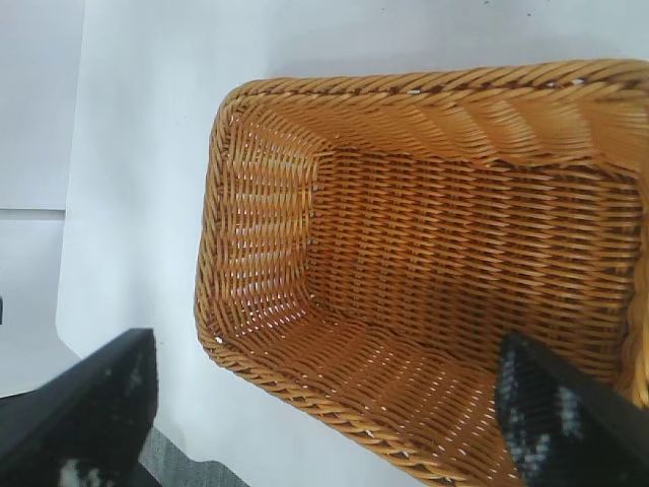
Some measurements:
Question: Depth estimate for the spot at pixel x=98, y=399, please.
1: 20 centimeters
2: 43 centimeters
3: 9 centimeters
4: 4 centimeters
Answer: 3

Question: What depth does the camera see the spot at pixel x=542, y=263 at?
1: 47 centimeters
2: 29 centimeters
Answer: 2

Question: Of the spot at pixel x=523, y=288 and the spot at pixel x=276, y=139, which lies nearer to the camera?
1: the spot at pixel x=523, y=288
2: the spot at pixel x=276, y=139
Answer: 1

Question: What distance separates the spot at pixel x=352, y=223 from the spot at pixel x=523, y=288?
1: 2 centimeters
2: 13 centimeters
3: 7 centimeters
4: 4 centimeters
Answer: 2

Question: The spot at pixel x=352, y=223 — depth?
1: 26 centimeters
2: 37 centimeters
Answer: 2

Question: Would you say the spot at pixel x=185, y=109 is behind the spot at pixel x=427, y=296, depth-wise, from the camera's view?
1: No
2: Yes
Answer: 2

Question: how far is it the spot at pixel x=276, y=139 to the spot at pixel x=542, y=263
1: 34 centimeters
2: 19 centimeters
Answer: 2

